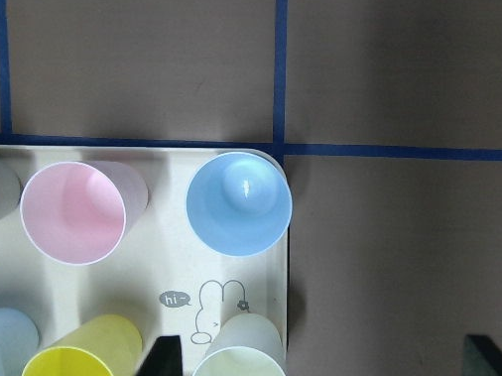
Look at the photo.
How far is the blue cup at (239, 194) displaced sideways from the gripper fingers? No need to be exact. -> left 0.06 metres
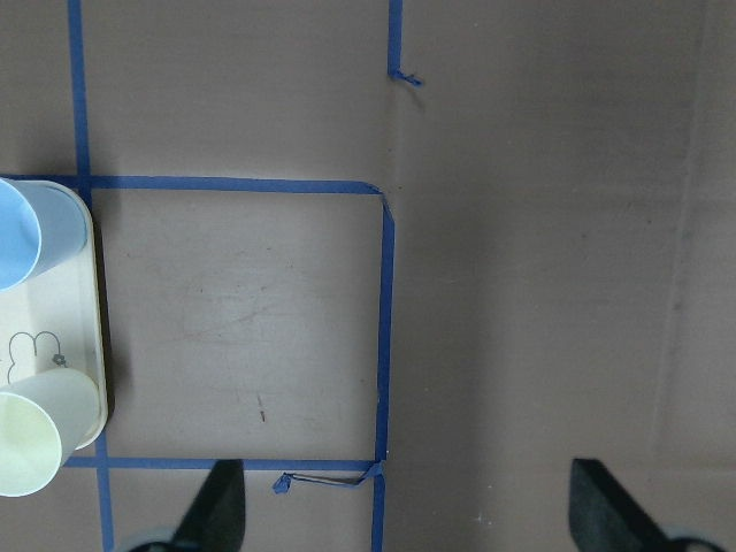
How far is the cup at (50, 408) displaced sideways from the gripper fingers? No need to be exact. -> left 0.24 metres
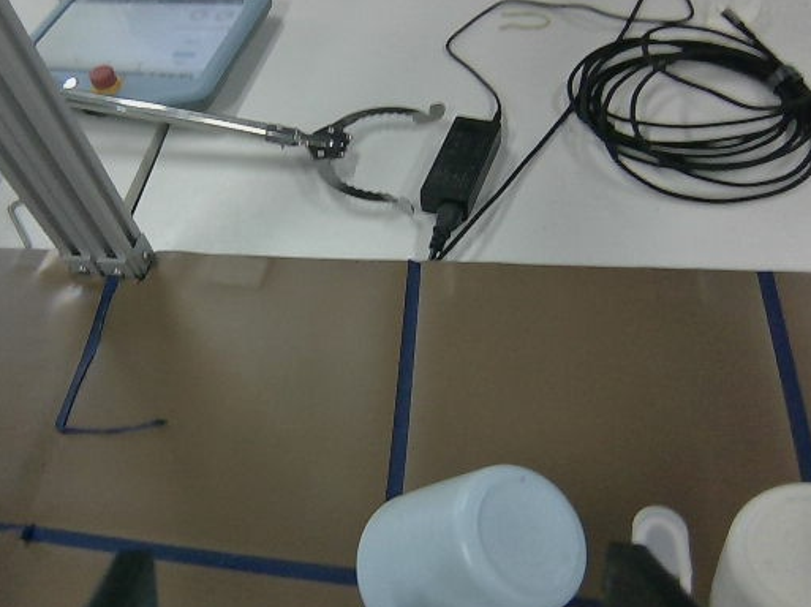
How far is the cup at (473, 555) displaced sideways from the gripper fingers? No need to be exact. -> right 0.04 metres
